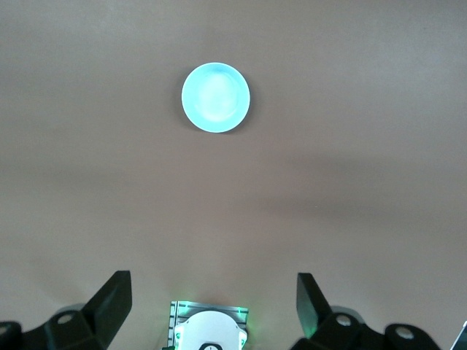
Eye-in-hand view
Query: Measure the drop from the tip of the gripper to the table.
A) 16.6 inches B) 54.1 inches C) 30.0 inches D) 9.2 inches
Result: A
